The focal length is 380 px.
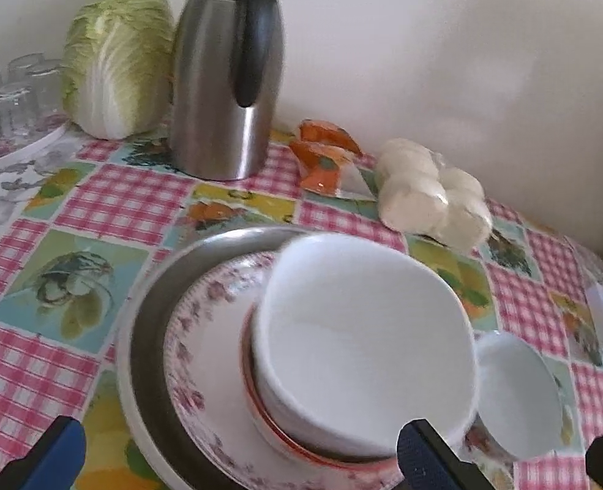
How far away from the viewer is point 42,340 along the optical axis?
23.6 centimetres

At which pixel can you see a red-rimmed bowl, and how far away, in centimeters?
(263, 417), 15.1 centimeters

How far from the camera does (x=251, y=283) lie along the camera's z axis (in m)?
0.272

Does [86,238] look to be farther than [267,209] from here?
No

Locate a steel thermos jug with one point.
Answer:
(228, 67)

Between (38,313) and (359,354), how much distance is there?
255 millimetres

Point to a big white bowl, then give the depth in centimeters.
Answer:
(361, 342), 21.3 centimeters

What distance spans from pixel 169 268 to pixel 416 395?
0.174 m

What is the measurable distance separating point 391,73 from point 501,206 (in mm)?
279

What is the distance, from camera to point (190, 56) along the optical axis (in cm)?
34.6

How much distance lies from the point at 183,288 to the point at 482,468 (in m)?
0.284

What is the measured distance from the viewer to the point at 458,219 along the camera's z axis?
41.6 cm

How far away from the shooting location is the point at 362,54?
51.0 cm

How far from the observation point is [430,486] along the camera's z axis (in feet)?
0.270

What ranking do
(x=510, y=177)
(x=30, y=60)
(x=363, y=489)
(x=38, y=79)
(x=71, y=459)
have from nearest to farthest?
(x=71, y=459) → (x=363, y=489) → (x=38, y=79) → (x=30, y=60) → (x=510, y=177)

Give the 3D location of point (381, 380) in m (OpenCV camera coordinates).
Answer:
(0.045, 0.072, 0.194)

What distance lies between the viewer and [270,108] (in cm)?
41.7

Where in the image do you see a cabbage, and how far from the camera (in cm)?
(119, 60), 35.6 cm

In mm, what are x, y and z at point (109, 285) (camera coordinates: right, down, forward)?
(-164, 31, 291)

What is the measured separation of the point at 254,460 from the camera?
0.185m

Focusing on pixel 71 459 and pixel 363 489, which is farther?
pixel 363 489

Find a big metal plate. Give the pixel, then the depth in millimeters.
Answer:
[146,399], 172 millimeters

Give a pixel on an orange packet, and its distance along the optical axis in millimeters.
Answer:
(324,160), 432 millimeters
